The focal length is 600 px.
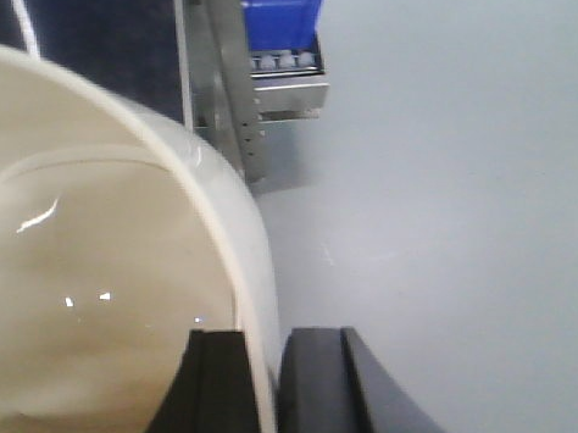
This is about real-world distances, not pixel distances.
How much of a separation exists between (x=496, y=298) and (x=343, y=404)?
3.613 ft

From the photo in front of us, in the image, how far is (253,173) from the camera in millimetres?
1221

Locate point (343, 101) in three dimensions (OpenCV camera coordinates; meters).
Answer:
(0.118, -0.251, 1.320)

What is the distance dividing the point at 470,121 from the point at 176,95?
1005 millimetres

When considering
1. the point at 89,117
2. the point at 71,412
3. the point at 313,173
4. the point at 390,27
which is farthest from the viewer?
the point at 390,27

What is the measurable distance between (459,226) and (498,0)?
0.721 meters

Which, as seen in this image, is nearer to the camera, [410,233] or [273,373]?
[273,373]

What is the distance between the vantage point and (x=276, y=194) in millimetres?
1198

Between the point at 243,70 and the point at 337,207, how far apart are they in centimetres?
35.6

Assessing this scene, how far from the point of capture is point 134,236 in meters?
0.193

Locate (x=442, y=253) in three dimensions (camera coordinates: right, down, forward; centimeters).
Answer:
(29.0, 6.9, 115.9)

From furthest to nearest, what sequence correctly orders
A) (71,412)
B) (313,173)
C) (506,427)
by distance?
(313,173)
(506,427)
(71,412)

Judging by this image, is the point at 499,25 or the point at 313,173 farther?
the point at 499,25

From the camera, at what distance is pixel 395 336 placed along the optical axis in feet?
3.555

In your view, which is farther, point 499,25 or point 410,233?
point 499,25

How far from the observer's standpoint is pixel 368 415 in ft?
0.289

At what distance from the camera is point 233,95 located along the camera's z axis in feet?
3.375

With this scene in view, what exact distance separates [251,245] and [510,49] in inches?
56.59

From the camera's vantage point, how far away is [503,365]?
1074mm

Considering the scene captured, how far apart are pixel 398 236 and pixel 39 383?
1.024 metres

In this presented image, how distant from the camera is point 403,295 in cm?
111.6

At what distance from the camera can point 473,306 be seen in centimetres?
111.5

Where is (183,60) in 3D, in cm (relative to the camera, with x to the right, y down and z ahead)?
(-7.3, -10.9, 41.7)
